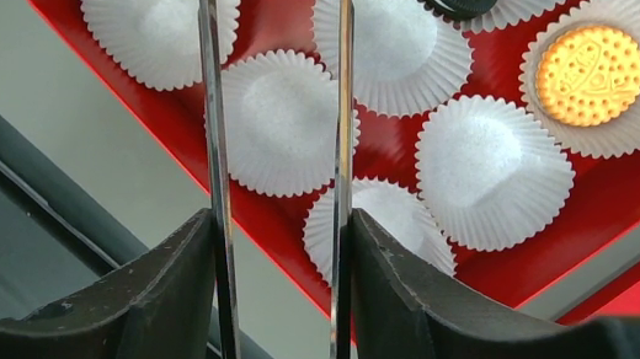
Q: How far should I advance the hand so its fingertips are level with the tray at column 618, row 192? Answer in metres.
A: 0.044 m.
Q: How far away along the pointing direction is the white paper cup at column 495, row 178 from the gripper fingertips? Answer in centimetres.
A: Around 6.7 cm to go.
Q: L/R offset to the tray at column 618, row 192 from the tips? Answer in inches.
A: Roughly 5.9 in right for the tray at column 618, row 192.
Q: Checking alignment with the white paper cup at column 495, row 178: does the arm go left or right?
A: The answer is right.
